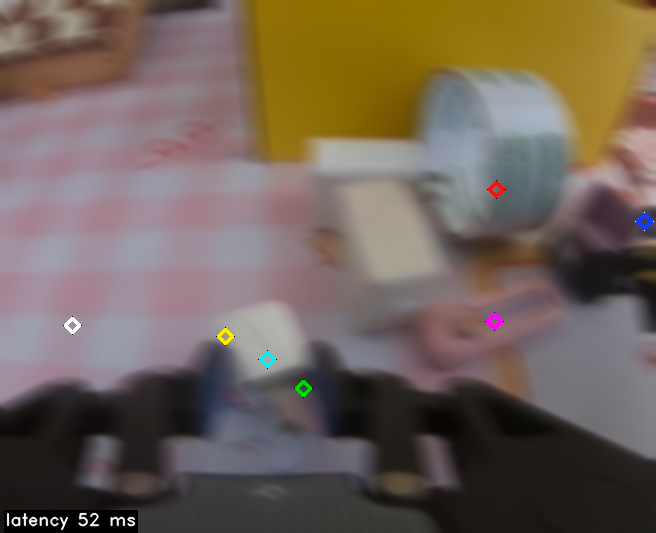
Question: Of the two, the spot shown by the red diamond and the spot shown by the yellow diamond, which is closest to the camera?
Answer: the spot shown by the yellow diamond

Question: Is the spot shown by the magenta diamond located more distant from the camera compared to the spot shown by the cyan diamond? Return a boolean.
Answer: true

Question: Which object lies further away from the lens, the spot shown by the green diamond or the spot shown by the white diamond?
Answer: the spot shown by the white diamond

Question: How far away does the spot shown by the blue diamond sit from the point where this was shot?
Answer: 17.6 centimeters

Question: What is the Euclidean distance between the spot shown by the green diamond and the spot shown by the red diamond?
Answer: 10.7 centimeters

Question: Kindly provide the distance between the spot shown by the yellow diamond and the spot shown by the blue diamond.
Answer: 19.4 centimeters

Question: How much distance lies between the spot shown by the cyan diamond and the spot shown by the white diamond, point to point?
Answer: 10.9 centimeters

